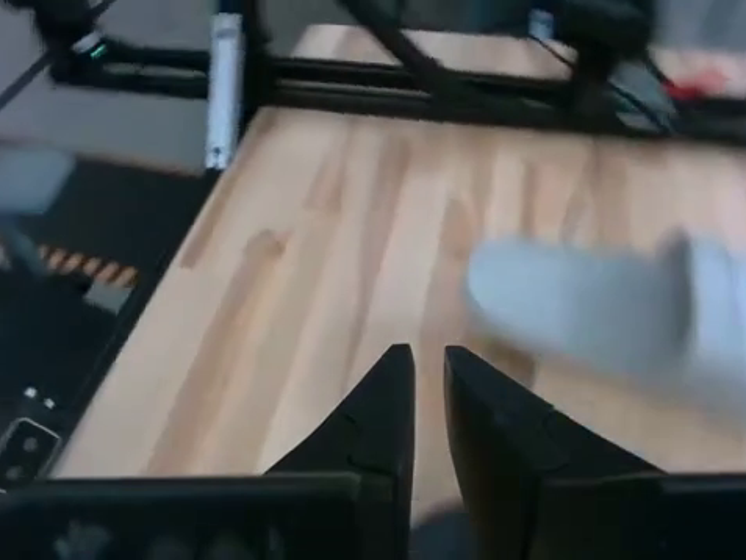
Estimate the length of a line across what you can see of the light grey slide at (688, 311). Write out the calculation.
Physical span ≈ 10.0 cm
Edges: (662, 392), (712, 242)
Span in pixels = sqrt((712 - 662)^2 + (392 - 242)^2) = 158 px
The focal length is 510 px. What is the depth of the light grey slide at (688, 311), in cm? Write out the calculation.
Distance = focal length * physical span / span in pixels = 510 * 10.0 / 158 = 32.3 cm
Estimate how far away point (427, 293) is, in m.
0.433
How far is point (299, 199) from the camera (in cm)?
50.5
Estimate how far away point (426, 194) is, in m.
0.504
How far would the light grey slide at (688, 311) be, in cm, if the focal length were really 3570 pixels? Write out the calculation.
Distance = focal length * physical span / span in pixels = 3570 * 10.0 / 158 = 225.9 cm
